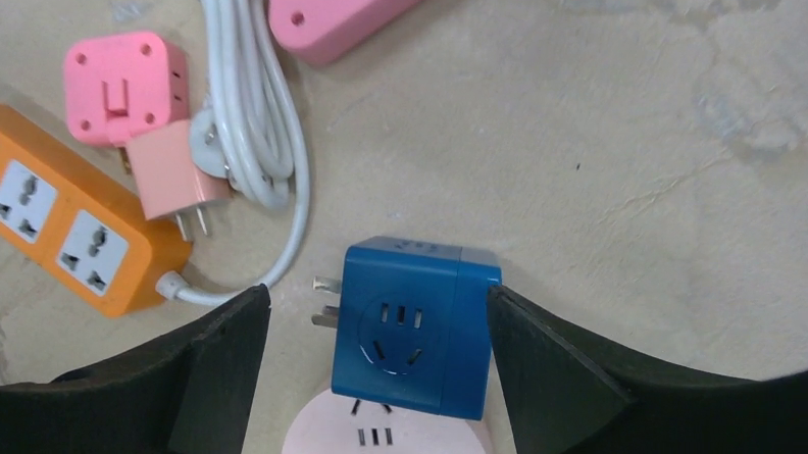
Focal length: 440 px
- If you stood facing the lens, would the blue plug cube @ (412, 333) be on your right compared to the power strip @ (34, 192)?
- no
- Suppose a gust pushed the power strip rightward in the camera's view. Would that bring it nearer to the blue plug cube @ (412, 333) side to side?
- yes
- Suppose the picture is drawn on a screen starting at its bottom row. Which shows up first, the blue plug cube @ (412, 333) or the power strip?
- the blue plug cube
